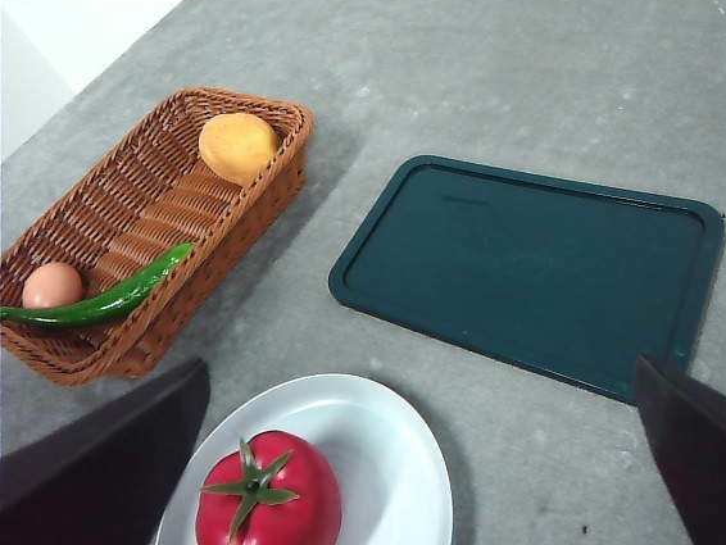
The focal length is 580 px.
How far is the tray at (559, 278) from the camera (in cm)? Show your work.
Real size ≈ 26.7 cm
Opposite edges: (374, 206), (702, 315)
Size in pixels = √((702 − 374)² + (315 − 206)²) = 346 px
Distance from the camera = focal length × real size ÷ size in pixels = 580 × 26.7 ÷ 346 = 44.8 cm
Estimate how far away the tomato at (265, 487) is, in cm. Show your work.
Real size ≈ 7.2 cm
Opposite edges: (203, 487), (337, 487)
Size in pixels = 337 − 203 = 134 px
Distance from the camera = focal length × real size ÷ size in pixels = 580 × 7.2 ÷ 134 = 31.2 cm
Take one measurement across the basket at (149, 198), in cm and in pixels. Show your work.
Real size ≈ 29.1 cm
Opposite edges: (31, 365), (257, 96)
Size in pixels = √((257 − 31)² + (365 − 96)²) = 351 px
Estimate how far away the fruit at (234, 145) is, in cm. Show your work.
Real size ≈ 6.2 cm
Opposite edges: (213, 171), (257, 118)
Size in pixels = √((257 − 213)² + (171 − 118)²) = 69 px
Distance from the camera = focal length × real size ÷ size in pixels = 580 × 6.2 ÷ 69 = 52.1 cm
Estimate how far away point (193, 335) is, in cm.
47.5
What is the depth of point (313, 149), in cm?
59.1
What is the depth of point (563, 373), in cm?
37.0
